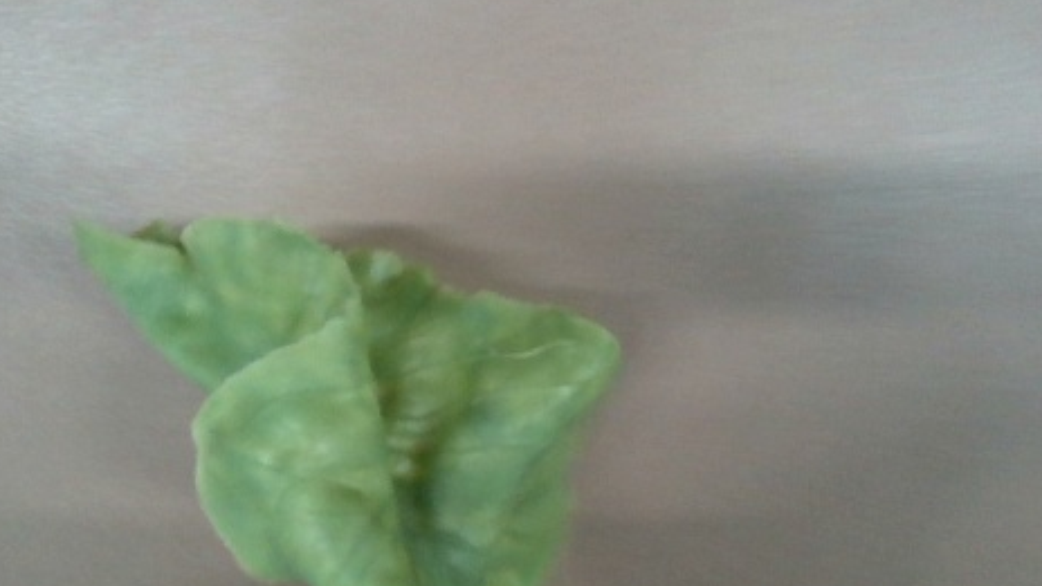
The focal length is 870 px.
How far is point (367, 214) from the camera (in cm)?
18.6
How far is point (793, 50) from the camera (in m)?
0.18
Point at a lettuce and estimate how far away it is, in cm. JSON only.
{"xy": [389, 420], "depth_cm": 15.2}
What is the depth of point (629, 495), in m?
0.20
